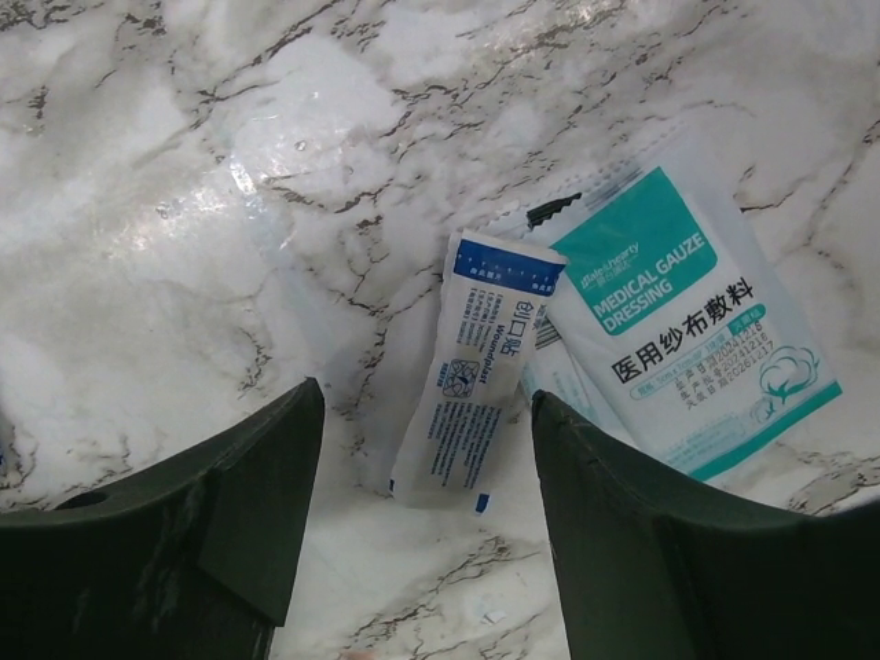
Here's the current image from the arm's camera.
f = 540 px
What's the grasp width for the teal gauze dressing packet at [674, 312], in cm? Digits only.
6.0
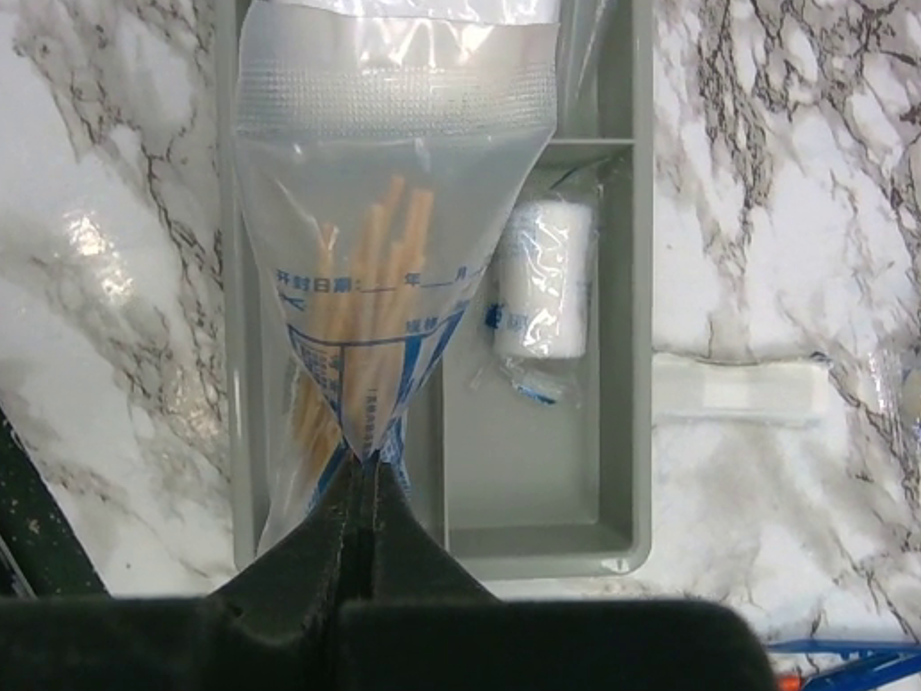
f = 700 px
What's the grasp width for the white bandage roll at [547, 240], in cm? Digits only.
3.0
